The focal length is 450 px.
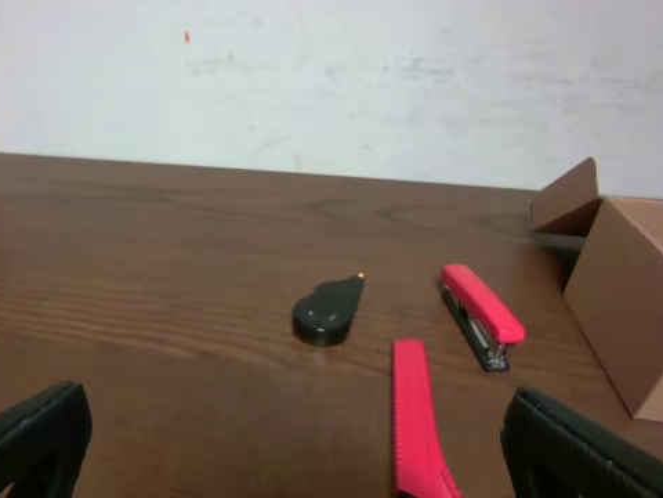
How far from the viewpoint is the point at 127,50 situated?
52.9 cm

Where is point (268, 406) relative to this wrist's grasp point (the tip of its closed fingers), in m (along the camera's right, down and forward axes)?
(-0.033, 0.069, 0.195)

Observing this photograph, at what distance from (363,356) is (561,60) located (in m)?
0.42

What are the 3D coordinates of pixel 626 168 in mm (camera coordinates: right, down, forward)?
(371, -102, 596)

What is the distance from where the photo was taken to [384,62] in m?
0.53

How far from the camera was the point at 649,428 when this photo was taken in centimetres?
30.5

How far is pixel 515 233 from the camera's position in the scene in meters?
0.52

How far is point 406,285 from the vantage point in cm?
41.6

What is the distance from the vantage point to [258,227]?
0.48 meters

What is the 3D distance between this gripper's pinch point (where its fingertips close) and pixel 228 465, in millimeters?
188

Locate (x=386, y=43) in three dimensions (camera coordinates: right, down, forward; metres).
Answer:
(0.061, -0.236, 0.521)

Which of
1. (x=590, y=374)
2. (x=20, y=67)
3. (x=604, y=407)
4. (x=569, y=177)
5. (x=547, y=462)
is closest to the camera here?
(x=547, y=462)

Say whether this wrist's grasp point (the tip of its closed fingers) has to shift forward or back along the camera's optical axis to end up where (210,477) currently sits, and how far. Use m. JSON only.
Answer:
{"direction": "forward", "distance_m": 0.150}

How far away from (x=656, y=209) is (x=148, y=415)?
0.41 meters

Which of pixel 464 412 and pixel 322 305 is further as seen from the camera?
pixel 322 305

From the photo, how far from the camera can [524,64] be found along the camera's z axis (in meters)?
0.53

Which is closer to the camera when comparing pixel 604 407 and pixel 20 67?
pixel 604 407

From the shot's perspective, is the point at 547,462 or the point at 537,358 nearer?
the point at 547,462

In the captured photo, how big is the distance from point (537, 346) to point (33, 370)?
1.225 feet

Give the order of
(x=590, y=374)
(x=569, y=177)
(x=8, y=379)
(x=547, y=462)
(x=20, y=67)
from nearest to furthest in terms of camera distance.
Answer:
(x=547, y=462) < (x=8, y=379) < (x=590, y=374) < (x=569, y=177) < (x=20, y=67)

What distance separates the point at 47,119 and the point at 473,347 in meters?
0.60

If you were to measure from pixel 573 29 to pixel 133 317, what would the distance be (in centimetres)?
54.0

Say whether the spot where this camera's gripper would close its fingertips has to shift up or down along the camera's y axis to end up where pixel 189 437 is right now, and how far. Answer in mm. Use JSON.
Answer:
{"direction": "down", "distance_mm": 80}

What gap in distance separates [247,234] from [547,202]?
0.30 meters

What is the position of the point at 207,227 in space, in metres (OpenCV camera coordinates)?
(-0.134, -0.023, 0.475)

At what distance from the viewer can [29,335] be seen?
0.32 meters

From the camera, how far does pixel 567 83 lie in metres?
0.54
